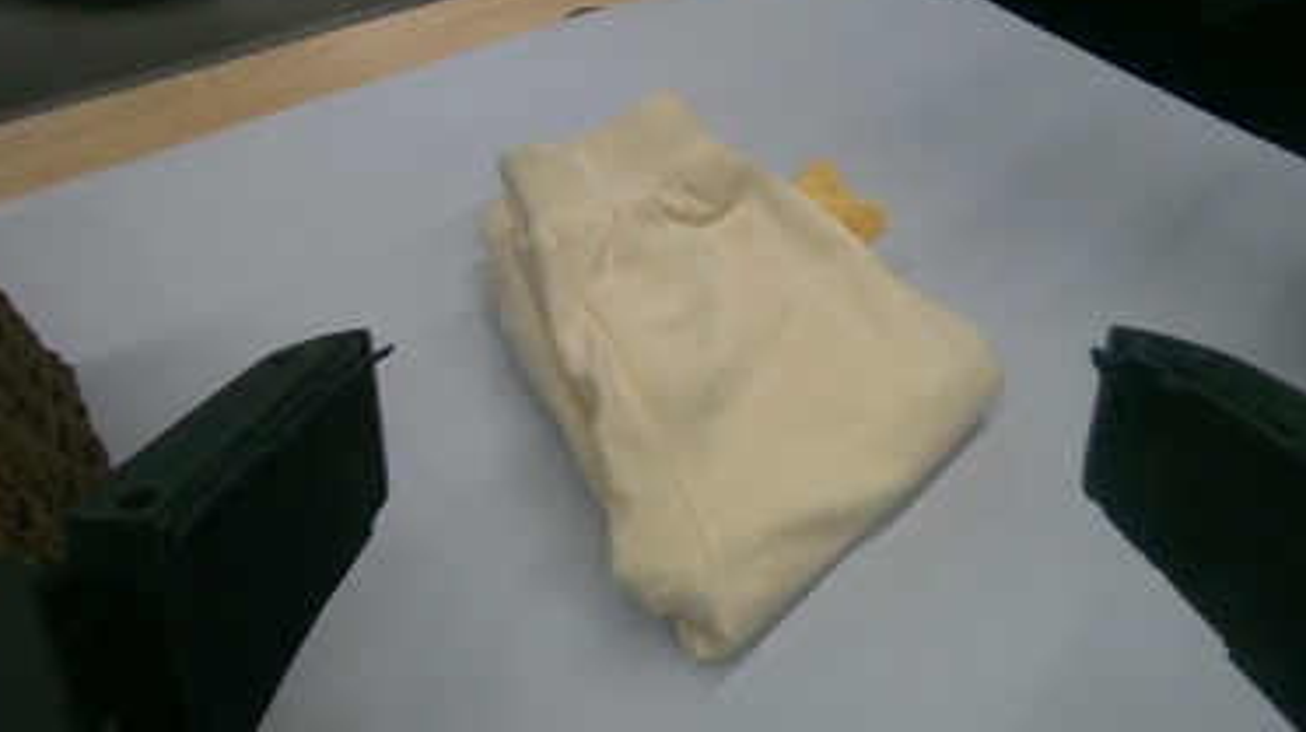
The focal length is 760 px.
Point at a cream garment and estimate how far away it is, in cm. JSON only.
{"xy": [765, 387], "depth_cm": 28.2}
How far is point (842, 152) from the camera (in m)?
0.427
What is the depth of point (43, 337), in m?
0.297
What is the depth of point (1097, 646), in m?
0.256
